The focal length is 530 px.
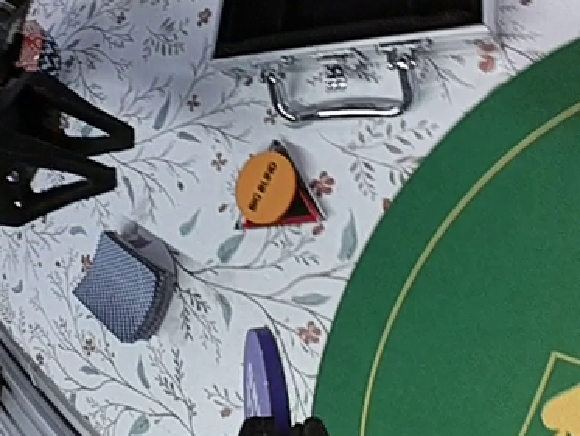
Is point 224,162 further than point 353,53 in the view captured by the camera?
Yes

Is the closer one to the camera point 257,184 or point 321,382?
point 321,382

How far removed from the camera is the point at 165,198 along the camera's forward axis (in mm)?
423

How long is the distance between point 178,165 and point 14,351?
31.2cm

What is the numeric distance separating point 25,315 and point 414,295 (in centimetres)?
42.8

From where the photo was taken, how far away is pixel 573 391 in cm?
24.1

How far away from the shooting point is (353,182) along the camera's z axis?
13.07 inches

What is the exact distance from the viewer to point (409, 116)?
0.316m

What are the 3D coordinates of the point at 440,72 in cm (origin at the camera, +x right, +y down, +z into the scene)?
(9.3, -8.8, 30.7)

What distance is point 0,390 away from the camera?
54.0 cm

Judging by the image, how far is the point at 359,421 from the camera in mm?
305

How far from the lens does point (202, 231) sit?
0.396m

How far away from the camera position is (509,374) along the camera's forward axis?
10.29 inches

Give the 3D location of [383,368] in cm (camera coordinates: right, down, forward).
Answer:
(5.5, 8.9, 30.2)

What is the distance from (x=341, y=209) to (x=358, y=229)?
0.018m

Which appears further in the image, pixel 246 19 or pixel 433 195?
pixel 246 19

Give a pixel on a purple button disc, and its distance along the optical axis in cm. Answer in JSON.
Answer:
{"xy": [265, 379], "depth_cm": 10.5}

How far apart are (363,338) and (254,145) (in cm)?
15.8
